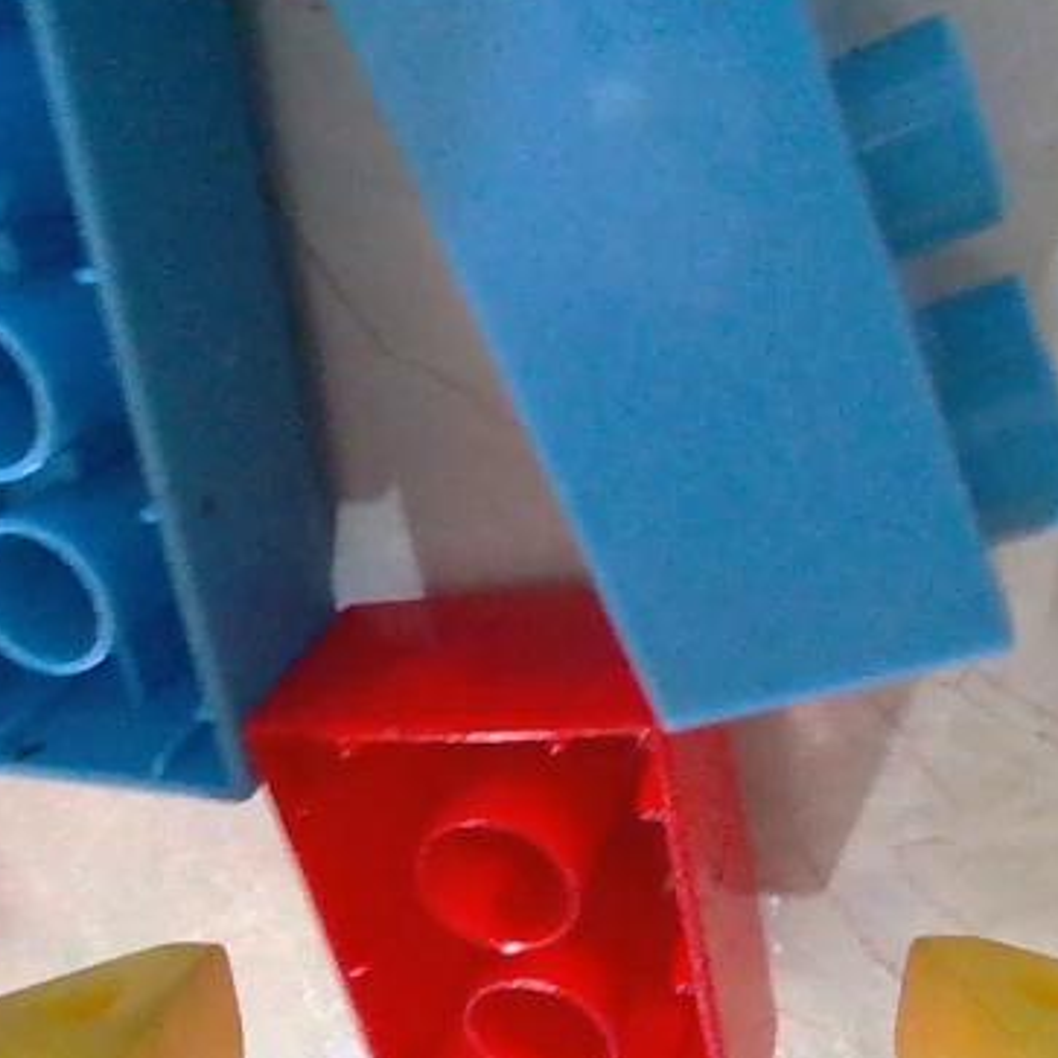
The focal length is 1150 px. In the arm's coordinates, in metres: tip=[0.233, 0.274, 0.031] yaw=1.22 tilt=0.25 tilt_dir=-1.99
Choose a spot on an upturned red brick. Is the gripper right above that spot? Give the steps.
Upturned red brick: pixel (531, 887)
Going straight down, the gripper lands at: (564, 1001)
Gap right in the picture ≈ -0.003 m
Gap up in the picture ≈ 0.011 m
Picture right, in the arm's axes = (cos(yaw), sin(yaw)) = (cos(1.22), sin(1.22)) = (0.344, 0.939)
Picture up, in the arm's axes = (-sin(yaw), cos(yaw)) = (-0.939, 0.344)
Move = gap right × picture right + gap up × picture up = -0.003 × (0.344, 0.939) + 0.011 × (-0.939, 0.344) = (-0.011, 0.001) m
Goal = tip + move = (0.233, 0.274) + (-0.011, 0.001) = (0.222, 0.275) m
Length of the move = √((-0.011)² + 0.001²) = 0.011 m
Lined up (within 0.02 m)? 0.011 < 0.02, so yes
